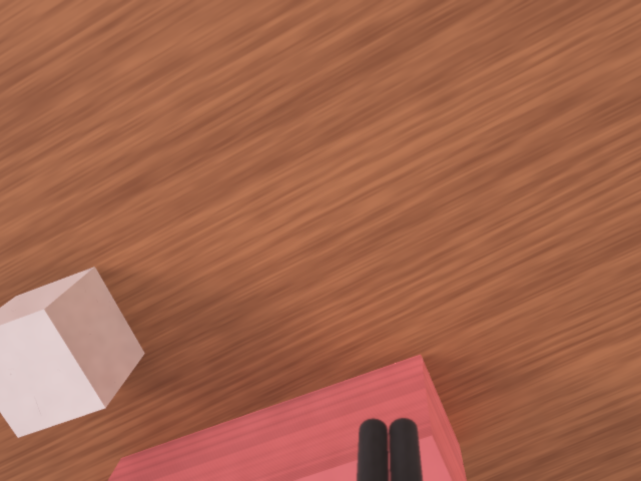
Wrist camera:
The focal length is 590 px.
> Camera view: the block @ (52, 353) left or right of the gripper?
Left
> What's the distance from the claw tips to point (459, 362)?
8.1 centimeters
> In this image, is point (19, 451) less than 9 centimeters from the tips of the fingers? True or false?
False
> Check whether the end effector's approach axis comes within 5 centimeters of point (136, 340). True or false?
False
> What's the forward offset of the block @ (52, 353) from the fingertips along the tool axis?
4.2 centimeters
